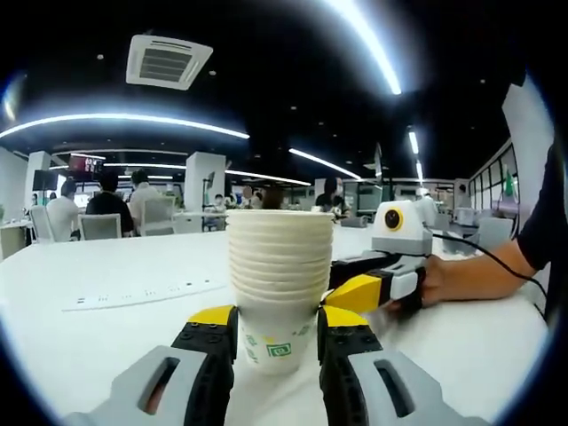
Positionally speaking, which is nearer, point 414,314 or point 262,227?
point 262,227

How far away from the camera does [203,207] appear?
13.261 ft

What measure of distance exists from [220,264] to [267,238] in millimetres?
357

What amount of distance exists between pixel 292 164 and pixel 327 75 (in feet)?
11.289

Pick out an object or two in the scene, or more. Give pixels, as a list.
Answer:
- white bench (106, 266)

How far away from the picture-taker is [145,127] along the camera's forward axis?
9.820 feet

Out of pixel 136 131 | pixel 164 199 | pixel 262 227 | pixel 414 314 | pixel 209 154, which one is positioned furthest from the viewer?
pixel 209 154

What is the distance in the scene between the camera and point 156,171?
16.596ft

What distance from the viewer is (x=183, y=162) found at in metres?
5.291

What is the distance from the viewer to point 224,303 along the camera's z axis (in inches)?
9.19

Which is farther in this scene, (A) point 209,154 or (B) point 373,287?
(A) point 209,154

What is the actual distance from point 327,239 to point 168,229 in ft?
7.615

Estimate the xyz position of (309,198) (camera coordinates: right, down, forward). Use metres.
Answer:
(0.771, -0.680, 5.159)

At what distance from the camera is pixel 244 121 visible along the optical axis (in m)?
3.340

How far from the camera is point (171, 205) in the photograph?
194.2 centimetres

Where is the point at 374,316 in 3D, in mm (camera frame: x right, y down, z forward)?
(119, 119, 197)

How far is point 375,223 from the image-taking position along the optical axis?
22.4 cm

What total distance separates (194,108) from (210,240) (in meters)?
3.144
